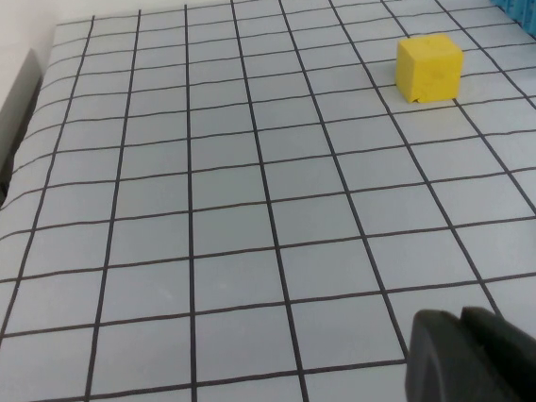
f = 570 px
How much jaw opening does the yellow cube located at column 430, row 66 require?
It's about 48 millimeters across.
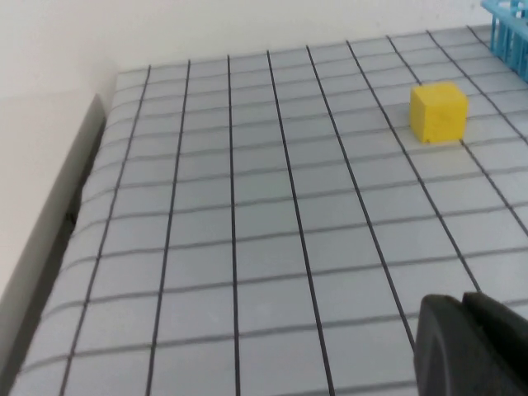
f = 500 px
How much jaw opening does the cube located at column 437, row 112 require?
It's about 50 millimeters across.
